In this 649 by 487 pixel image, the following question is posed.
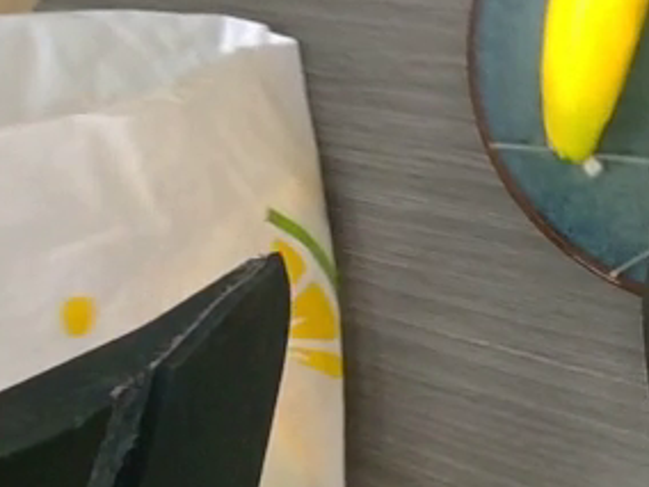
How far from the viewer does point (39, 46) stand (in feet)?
1.19

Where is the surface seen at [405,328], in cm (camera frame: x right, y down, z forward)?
(3.3, 3.3, 36.1)

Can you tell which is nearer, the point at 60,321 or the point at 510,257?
the point at 60,321

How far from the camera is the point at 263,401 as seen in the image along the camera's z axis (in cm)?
14.4

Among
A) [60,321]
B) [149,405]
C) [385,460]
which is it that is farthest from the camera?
[385,460]

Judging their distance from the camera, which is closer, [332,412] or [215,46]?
[332,412]

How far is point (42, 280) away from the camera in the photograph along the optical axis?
267mm

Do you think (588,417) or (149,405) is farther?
(588,417)

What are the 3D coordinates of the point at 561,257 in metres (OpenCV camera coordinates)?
(0.089, 0.005, 0.329)

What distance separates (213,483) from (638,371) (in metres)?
0.23

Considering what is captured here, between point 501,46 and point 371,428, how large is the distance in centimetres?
15.8

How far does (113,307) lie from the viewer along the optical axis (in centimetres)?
27.8

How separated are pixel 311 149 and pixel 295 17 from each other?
0.258 ft

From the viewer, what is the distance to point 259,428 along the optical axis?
141 millimetres

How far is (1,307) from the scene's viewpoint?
0.26 metres

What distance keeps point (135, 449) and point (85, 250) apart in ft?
0.63

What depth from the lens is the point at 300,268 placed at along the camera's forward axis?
1.111 feet

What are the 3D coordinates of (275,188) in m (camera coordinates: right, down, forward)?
(-0.017, -0.021, 0.344)

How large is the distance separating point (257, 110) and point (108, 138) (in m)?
0.08

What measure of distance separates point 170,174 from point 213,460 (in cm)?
19.6

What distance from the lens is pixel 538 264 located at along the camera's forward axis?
0.33 m

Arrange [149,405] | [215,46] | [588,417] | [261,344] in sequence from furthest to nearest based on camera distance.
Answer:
1. [215,46]
2. [588,417]
3. [261,344]
4. [149,405]

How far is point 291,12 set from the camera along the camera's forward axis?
42.5cm
